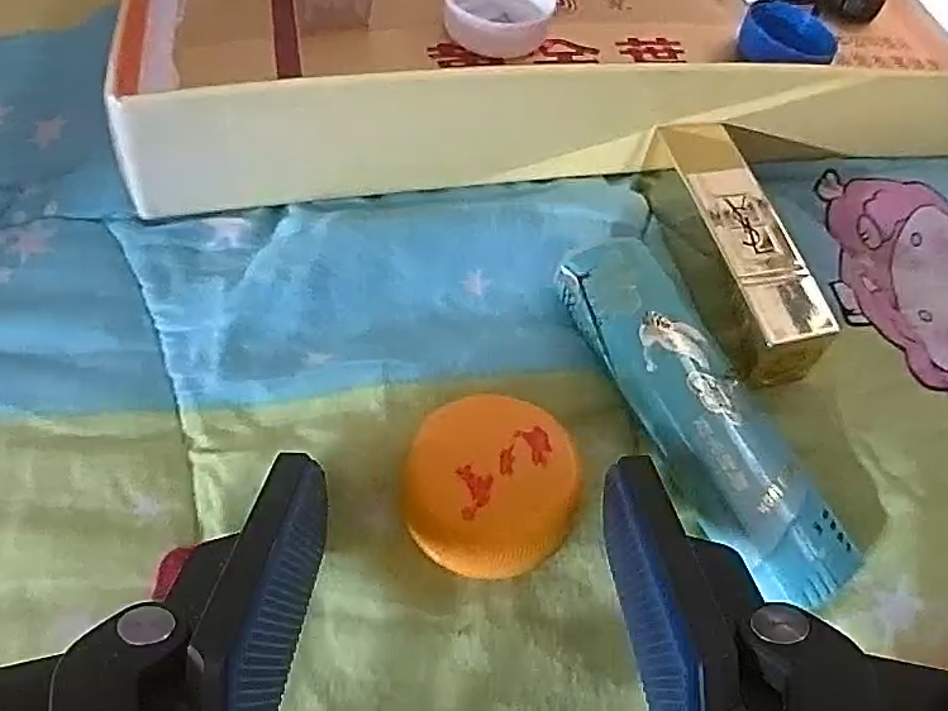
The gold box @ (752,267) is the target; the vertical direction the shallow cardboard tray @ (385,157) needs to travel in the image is down.
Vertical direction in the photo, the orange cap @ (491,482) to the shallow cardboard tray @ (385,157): up.
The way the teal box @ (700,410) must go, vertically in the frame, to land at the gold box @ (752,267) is up.
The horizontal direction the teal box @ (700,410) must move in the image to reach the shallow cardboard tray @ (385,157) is left.
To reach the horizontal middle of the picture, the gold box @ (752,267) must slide left.
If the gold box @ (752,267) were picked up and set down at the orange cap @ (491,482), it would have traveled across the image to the left.
